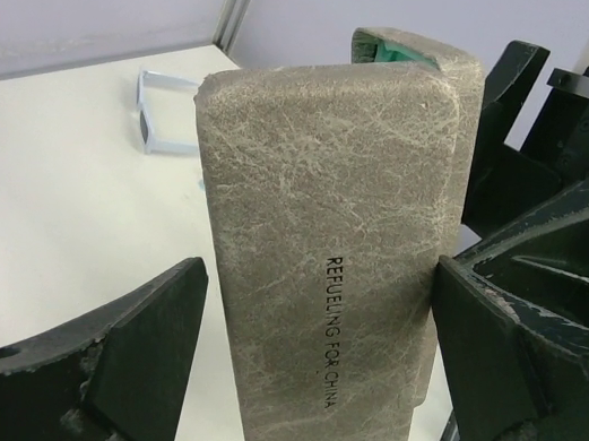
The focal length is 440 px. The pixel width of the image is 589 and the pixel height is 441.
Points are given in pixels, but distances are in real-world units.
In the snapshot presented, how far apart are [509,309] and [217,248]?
7.2 centimetres

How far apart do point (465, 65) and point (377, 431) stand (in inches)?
5.15

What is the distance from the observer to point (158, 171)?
0.588 m

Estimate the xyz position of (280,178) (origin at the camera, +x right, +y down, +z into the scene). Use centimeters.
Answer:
(-0.3, -1.0, 10.8)

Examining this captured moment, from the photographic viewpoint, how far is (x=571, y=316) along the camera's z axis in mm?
170

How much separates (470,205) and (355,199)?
149 mm

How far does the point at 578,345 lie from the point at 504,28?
0.670 meters

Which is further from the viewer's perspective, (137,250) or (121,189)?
(121,189)

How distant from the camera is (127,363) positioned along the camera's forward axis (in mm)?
88

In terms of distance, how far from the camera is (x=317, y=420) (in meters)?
0.155

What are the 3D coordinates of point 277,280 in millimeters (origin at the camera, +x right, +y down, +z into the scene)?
(-5, 17, 123)

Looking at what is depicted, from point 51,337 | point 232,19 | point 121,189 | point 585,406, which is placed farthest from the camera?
point 232,19

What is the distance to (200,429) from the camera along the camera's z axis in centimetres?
41.9

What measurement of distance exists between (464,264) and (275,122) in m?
0.089

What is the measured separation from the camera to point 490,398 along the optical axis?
9.1cm

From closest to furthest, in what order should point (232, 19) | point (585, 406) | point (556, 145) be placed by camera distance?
point (585, 406)
point (556, 145)
point (232, 19)

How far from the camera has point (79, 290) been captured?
45.2 centimetres

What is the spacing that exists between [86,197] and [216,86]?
1.556ft

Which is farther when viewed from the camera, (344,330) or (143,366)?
(344,330)

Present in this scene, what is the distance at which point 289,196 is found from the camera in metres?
0.110

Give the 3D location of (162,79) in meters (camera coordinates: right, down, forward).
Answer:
(-0.203, -0.217, 0.684)

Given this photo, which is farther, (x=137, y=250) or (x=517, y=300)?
(x=137, y=250)

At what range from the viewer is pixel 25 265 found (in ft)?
1.458
